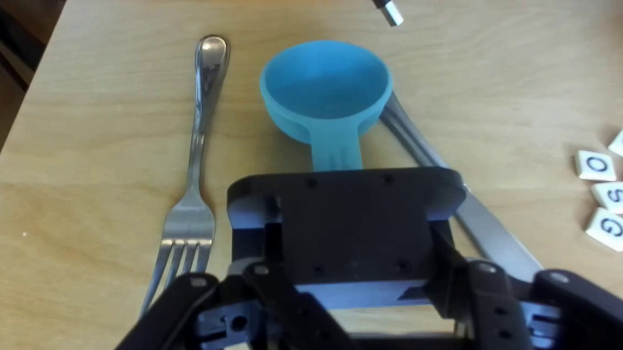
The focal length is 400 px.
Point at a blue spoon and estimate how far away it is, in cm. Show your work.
Pixel: (326, 82)
Edges: (260, 78), (374, 123)
Apparent span = √((374 - 260)² + (123 - 78)²) = 123 px
True span ≈ 6.6 cm
Depth = focal length · true span / apparent span = 400 · 6.6 / 123 = 21.5 cm
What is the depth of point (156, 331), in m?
0.095
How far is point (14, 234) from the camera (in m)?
0.209
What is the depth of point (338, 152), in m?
0.193
